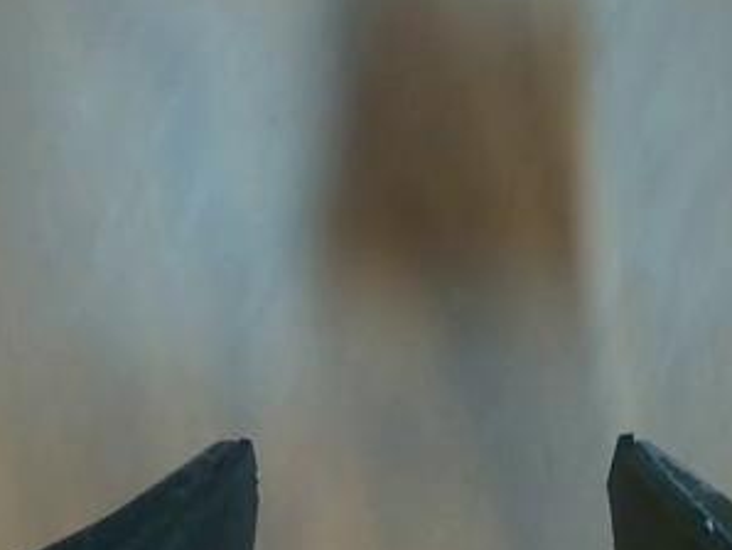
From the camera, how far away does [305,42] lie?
180 mm

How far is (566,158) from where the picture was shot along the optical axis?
0.183m

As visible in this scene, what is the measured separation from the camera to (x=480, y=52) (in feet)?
0.583

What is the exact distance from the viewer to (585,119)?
0.591ft

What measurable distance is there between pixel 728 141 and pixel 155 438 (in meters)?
0.132

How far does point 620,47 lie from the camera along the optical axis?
17.5 cm

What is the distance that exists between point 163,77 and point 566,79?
0.074 m

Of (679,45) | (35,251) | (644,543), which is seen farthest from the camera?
(35,251)

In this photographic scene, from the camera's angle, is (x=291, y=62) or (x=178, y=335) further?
(x=178, y=335)

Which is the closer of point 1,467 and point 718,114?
point 718,114

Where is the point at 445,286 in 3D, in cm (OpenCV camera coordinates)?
(1.6, 0.2, 19.3)

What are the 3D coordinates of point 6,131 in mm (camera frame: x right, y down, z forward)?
(-67, -27, 190)

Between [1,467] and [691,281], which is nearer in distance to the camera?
[691,281]

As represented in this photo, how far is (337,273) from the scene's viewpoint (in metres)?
0.194

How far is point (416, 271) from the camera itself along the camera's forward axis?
7.59 inches

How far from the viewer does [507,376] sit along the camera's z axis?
0.199 m

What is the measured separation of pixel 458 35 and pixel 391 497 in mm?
99

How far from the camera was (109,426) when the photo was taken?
0.210 meters

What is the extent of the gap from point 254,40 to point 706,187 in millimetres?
89

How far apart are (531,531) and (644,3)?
114 mm

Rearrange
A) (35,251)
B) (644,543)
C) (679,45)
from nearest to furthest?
(644,543)
(679,45)
(35,251)

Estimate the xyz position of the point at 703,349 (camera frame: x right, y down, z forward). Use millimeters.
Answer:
(70, 15, 194)

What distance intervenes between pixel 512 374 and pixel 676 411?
3.6cm
